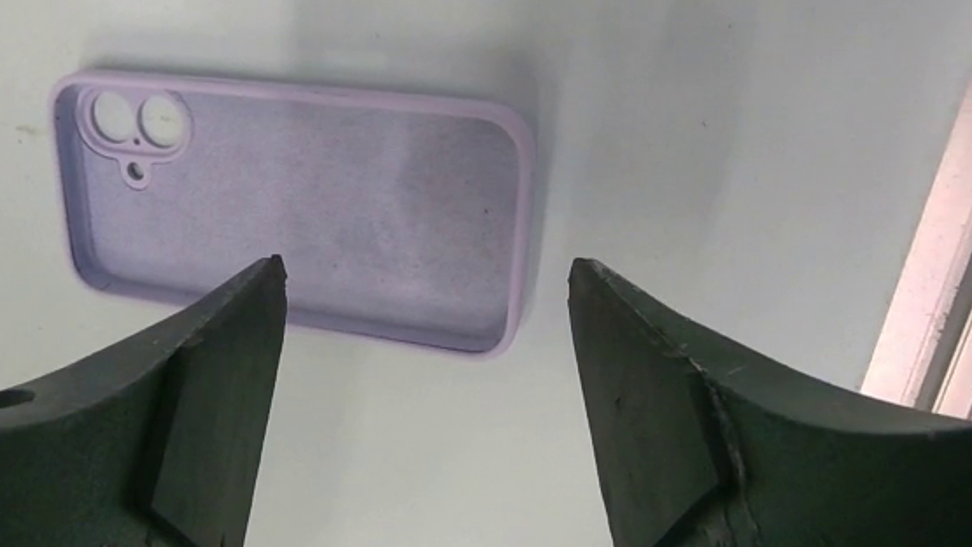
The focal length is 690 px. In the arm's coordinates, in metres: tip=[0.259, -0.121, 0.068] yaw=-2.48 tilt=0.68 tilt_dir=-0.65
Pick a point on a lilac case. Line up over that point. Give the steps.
Lilac case: at (391, 198)
Where the gripper would land: (465, 212)
Error right in the image ≈ -0.022 m
Error up in the image ≈ 0.003 m
Image right, in the arm's axes = (cos(yaw), sin(yaw)) = (cos(-2.48), sin(-2.48)) = (-0.789, -0.614)
Image up, in the arm's axes = (-sin(yaw), cos(yaw)) = (0.614, -0.789)
Move = error right · image right + error up · image up = -0.022 · (-0.789, -0.614) + 0.003 · (0.614, -0.789) = (0.019, 0.011) m
New position = tip + move = (0.259, -0.121) + (0.019, 0.011) = (0.278, -0.110) m
Length of the move = √(0.019² + 0.011²) = 0.022 m
Lined up before the move (within 0.02 m)? 0.022 ≥ 0.02, so no
